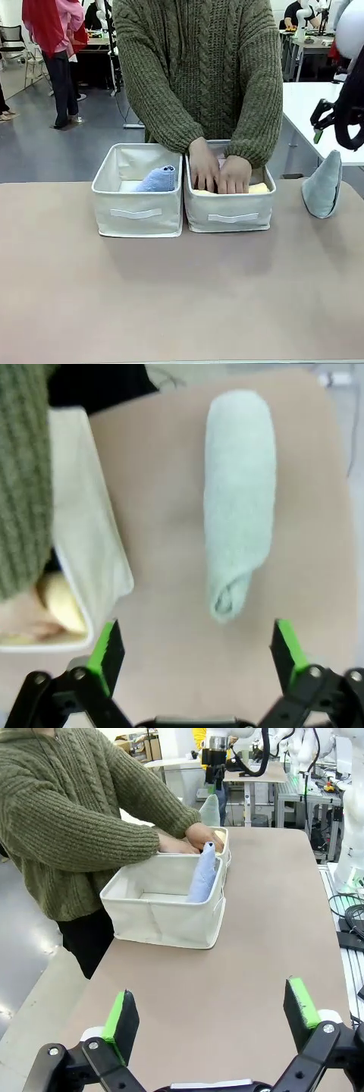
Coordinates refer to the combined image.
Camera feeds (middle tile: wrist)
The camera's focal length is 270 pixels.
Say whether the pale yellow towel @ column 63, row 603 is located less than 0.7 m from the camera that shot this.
yes

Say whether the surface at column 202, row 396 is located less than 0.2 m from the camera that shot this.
no

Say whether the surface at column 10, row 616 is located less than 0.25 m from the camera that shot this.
no

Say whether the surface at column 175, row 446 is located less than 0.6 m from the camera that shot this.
yes

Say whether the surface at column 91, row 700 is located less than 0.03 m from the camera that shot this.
no

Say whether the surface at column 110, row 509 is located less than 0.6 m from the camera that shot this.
yes

